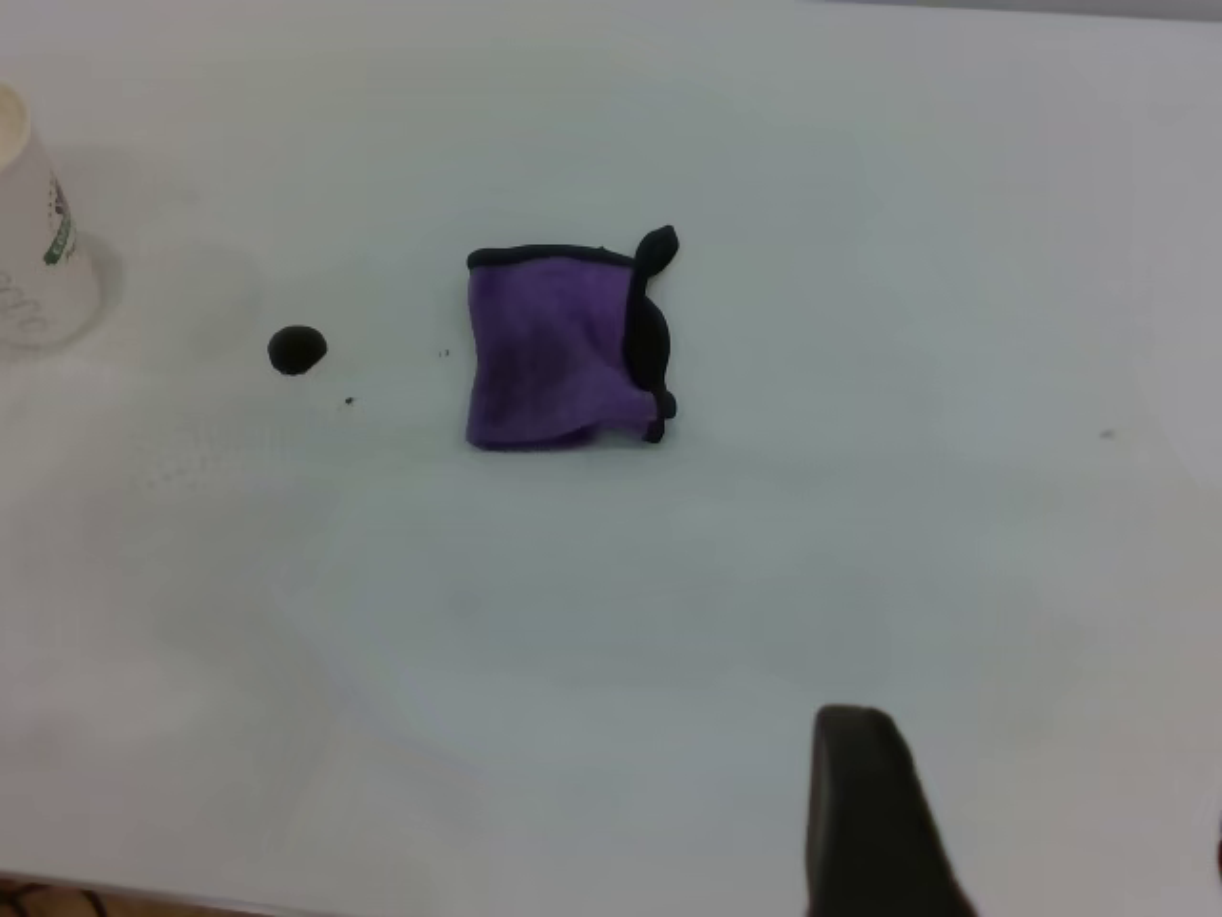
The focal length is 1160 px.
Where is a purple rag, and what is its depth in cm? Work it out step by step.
Position in the image: (560, 350)
Edge pixels: (474, 338), (669, 338)
Apparent span = 669 - 474 = 195 px
True span ≈ 9.8 cm
Depth = focal length · true span / apparent span = 1160 · 9.8 / 195 = 58.3 cm
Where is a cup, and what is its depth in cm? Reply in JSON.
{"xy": [39, 251], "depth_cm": 56.1}
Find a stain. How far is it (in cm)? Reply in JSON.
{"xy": [296, 350], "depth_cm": 60.2}
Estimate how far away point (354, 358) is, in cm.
59.8
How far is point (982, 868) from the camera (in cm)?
45.0
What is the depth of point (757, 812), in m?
0.47
